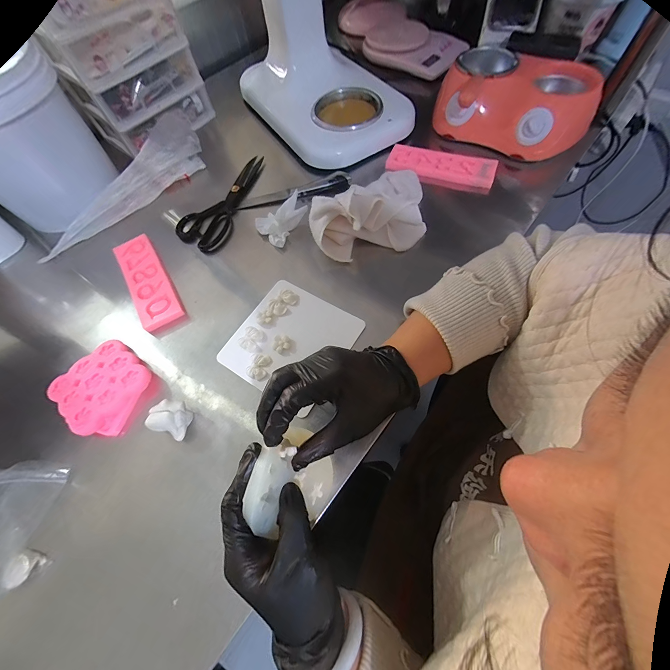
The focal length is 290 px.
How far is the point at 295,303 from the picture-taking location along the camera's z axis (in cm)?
39.8

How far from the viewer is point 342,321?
1.264 ft

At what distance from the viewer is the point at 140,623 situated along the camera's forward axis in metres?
0.267

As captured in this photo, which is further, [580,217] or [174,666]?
[580,217]

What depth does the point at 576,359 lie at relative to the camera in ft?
0.841

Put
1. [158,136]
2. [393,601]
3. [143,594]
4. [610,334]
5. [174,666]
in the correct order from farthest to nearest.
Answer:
1. [158,136]
2. [393,601]
3. [143,594]
4. [174,666]
5. [610,334]

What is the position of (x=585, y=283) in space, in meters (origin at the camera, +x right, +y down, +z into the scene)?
(0.217, -0.044, 0.253)

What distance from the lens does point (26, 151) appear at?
433 mm

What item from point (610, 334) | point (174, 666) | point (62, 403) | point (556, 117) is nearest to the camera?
point (610, 334)

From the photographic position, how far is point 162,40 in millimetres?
508

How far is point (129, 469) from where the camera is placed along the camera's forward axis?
12.84 inches

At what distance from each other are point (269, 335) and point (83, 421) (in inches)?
8.88

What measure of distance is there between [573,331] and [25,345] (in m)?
0.849

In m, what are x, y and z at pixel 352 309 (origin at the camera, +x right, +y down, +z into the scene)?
(0.054, -0.075, 0.876)

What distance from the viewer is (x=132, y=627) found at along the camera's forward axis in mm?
266

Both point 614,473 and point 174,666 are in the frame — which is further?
point 174,666

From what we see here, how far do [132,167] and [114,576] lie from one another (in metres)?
0.580

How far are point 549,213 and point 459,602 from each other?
85.1 cm

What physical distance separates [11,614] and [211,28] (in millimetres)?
1073

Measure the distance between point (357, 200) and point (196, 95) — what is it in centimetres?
45.0

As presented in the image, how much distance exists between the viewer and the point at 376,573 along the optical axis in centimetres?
42.1

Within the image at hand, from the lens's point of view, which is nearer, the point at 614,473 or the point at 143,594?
the point at 614,473

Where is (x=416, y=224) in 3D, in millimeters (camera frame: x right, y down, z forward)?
(120, -161, 429)
